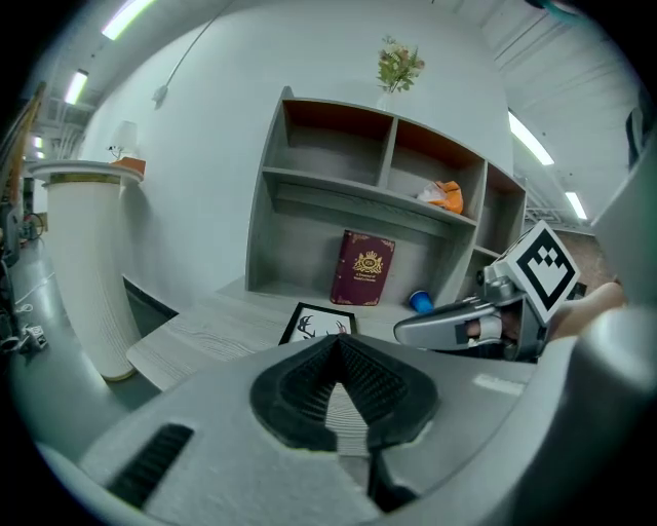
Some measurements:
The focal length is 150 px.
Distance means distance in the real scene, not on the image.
The spot at pixel (357, 217) lies at a distance from the spot at pixel (472, 274) of about 0.52 metres.
Taking the spot at pixel (349, 185) as the reference, the spot at pixel (357, 217) is farther away by 0.14 metres.
The spot at pixel (348, 296) appears at a camera distance of 0.46 metres.
The range from the camera to the spot at pixel (472, 274) is 0.49 metres.
The spot at pixel (339, 267) is at a depth of 0.44 metres.
The z-distance from the camera to the spot at pixel (238, 308) is 0.32 metres.
In this image, the depth of the spot at pixel (403, 225) is roughly 0.47 metres.
A straight line from the spot at pixel (339, 267) to the spot at pixel (348, 296) would be 0.09 metres long.
